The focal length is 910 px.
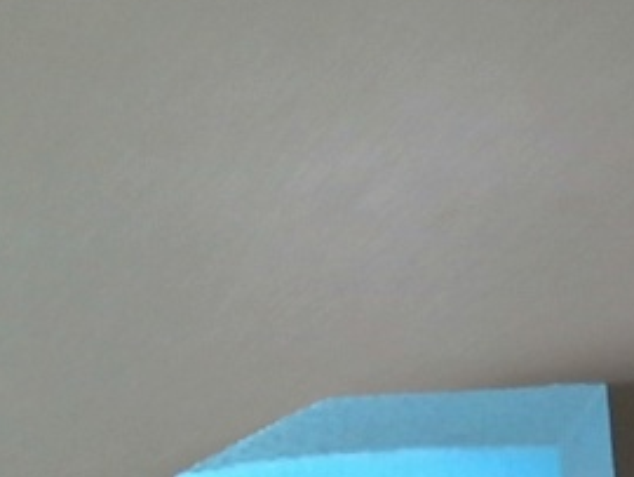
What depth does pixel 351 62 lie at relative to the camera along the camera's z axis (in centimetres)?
21.8

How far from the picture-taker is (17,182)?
0.806 ft

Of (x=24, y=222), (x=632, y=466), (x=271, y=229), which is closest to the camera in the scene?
(x=632, y=466)

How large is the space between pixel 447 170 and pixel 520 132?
0.062 feet

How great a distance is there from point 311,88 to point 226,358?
0.223 ft

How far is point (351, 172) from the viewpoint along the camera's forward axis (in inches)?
8.57

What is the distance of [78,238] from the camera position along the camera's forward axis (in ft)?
0.79

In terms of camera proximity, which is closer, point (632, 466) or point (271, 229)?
point (632, 466)

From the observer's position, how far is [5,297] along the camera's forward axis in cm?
24.6

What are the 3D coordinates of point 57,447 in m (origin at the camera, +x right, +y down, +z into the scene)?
(-0.064, 0.053, 0.240)

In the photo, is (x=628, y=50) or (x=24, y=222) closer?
(x=628, y=50)

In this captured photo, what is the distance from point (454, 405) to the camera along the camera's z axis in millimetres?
171

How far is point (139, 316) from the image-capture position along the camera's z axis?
234 mm

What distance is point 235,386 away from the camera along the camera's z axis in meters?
0.23

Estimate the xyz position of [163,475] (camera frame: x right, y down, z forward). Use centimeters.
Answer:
(-3.7, 5.9, 23.1)

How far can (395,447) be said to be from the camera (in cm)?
13.1

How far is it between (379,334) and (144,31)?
0.09 metres

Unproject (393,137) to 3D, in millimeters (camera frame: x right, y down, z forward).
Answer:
(18, -23, 215)

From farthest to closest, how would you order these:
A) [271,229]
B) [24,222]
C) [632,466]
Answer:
[24,222]
[271,229]
[632,466]

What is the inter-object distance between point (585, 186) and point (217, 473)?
108 millimetres

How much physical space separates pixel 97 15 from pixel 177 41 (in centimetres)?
2.2

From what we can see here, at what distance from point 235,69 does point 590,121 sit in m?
0.09

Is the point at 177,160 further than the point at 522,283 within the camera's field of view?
Yes
